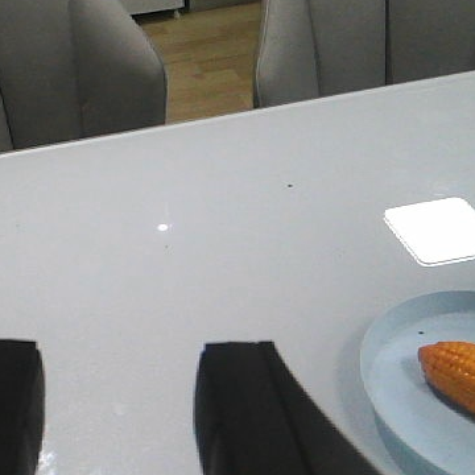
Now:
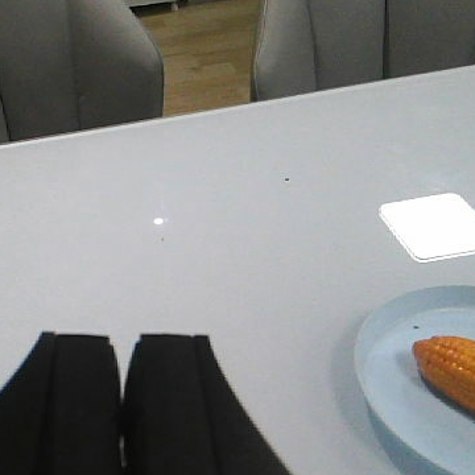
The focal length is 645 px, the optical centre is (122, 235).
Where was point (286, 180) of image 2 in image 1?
[290, 186]
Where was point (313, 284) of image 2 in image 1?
[317, 290]
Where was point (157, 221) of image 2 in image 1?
[161, 227]
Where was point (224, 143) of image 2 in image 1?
[227, 149]
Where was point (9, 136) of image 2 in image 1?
[13, 144]
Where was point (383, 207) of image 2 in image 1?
[387, 212]
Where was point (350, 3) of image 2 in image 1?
[351, 9]
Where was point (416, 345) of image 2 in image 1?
[421, 350]
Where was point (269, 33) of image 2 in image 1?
[271, 40]
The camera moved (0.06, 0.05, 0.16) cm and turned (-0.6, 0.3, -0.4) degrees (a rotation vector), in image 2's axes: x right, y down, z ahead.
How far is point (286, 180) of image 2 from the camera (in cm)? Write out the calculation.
Same point in image 1: (290, 186)
Lens distortion: small
Without the rotation = (290, 186) rotated by (0.6, -0.3, 0.4) degrees = (287, 180)
Parallax in x = 287 - 286 = 1 px, too small to triangulate
Depth by eye: about 70.8 cm
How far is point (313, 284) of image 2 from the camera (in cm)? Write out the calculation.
Same point in image 1: (317, 290)
Lens distortion: small
Without the rotation = (317, 290) rotated by (0.6, -0.3, 0.4) degrees = (313, 284)
Parallax in x = 313 - 313 = 0 px, too small to triangulate
Depth by eye: about 57.5 cm
